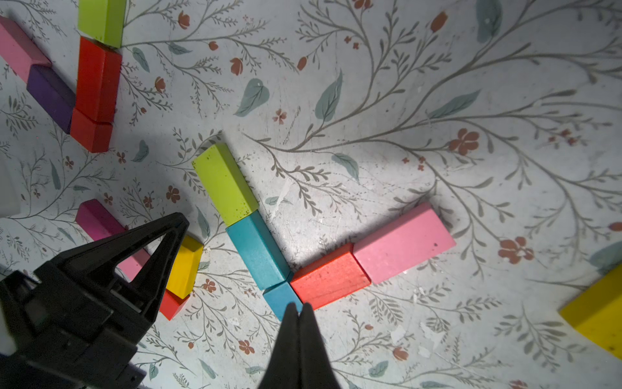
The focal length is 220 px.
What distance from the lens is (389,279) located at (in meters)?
0.172

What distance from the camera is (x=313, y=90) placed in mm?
157

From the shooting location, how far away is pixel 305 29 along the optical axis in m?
0.149

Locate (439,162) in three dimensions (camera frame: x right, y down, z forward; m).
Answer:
(0.092, -0.017, 0.145)

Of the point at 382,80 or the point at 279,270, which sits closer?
the point at 382,80

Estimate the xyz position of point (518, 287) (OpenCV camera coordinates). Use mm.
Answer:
(148, 62, 148)

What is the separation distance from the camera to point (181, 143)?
199 millimetres

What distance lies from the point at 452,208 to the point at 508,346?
10.6 cm

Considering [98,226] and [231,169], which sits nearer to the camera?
[231,169]

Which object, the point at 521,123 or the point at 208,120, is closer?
the point at 521,123

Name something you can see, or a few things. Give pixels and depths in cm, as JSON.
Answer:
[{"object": "small teal square", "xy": [281, 298], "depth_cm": 18.7}]

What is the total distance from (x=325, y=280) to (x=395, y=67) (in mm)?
149

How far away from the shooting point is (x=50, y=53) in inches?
8.63

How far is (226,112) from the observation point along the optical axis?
180mm

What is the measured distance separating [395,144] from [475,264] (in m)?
0.097

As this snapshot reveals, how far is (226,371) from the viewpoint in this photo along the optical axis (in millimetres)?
253

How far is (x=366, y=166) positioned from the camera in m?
0.158

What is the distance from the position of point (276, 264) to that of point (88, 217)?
0.718 feet
